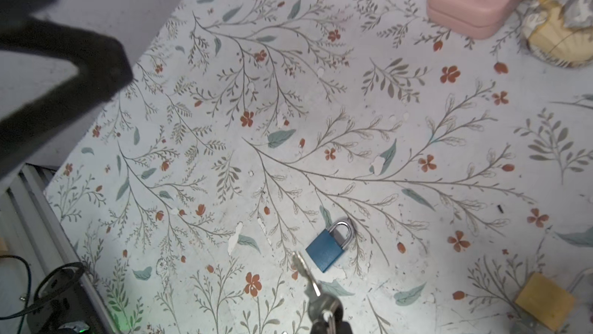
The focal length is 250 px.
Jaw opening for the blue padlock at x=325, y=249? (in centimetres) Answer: 2.3 centimetres
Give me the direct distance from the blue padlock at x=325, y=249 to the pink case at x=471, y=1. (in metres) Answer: 0.220 metres
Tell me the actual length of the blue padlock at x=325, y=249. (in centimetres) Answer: 4.2 centimetres
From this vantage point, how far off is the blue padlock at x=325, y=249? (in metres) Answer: 0.209 metres
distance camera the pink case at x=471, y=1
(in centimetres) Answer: 20.1 centimetres
